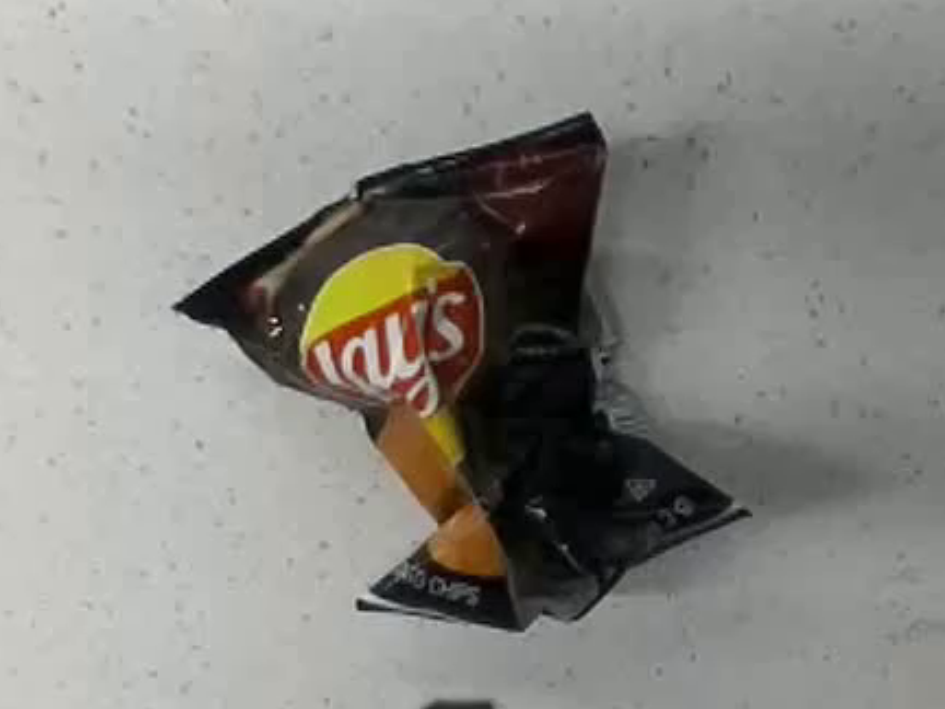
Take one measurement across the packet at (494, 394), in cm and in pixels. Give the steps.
Physical size ≈ 12.8 cm
Endpoints: (364, 178), (609, 585)
Size in the image = √((609 − 364)² + (585 − 178)²) = 475 px
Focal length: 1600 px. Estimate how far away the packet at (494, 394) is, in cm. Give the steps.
Distance = focal length × physical size / size in the image = 1600 × 12.8 / 475 = 43.1 cm
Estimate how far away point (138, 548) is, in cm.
50.3
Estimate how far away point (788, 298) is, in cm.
47.4
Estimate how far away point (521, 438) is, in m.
0.449
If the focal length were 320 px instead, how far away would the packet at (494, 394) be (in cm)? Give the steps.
Distance = focal length × physical size / size in the image = 320 × 12.8 / 475 = 8.6 cm
